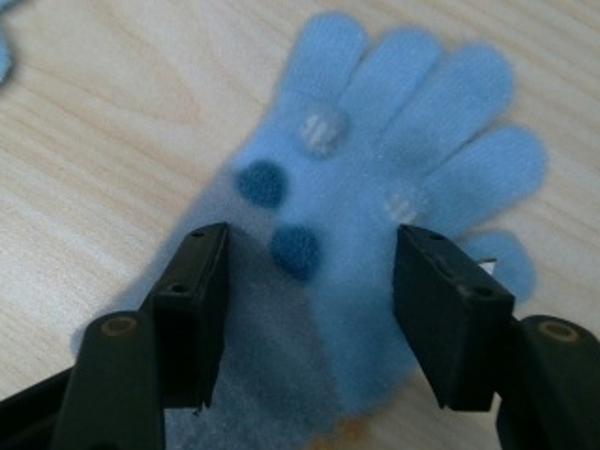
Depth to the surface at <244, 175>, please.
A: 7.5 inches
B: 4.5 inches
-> B
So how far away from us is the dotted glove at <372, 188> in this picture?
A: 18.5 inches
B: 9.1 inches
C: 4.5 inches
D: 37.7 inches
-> C
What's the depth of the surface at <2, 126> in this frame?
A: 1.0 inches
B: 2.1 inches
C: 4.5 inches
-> C
